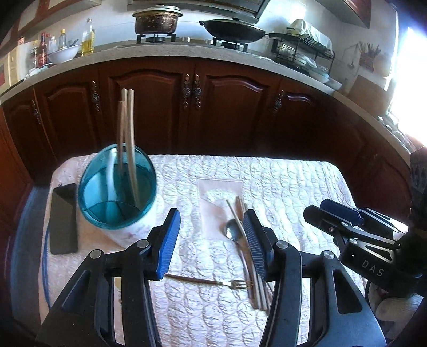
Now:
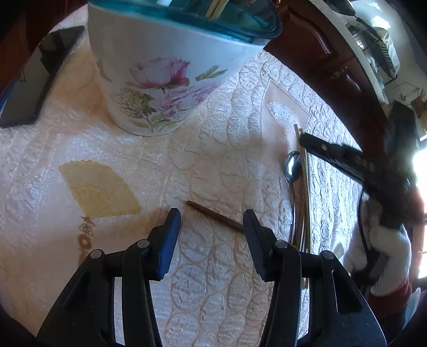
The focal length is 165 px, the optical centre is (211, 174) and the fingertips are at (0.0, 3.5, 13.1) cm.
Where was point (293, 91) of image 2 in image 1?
[218, 174]
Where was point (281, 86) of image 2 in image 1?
[207, 177]
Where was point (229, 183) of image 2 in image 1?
[185, 259]
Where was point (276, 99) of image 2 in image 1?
[208, 188]
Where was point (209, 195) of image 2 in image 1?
[175, 268]
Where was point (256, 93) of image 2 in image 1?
[192, 193]
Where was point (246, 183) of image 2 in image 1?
[196, 256]
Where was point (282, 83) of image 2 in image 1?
[207, 174]
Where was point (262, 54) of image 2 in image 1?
[184, 163]
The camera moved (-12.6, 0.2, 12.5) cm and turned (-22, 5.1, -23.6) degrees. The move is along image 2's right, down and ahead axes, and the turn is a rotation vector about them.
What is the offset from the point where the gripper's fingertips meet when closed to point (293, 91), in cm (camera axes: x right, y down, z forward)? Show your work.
Match in image 1: (218, 174)
Lens distortion: too large to triangulate
Depth by eye ≈ 23.0 cm
Right of the camera ≈ 14.0 cm
Down from the camera ≈ -14.3 cm
From the fingertips = (right, down, depth) - fingertips = (14.0, -14.3, 23.0) - (0.0, 3.5, 13.1) = (14.0, -17.8, 9.9) cm
Would closing now pinch that exact spot? no
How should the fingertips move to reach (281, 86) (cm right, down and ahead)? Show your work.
Match in image 1: (207, 177)
Lens distortion: too large to triangulate
Depth by eye ≈ 22.2 cm
Right of the camera ≈ 11.3 cm
Down from the camera ≈ -14.4 cm
From the fingertips = (right, down, depth) - fingertips = (11.3, -14.4, 22.2) - (0.0, 3.5, 13.1) = (11.3, -17.9, 9.1) cm
Would closing now pinch that exact spot? no
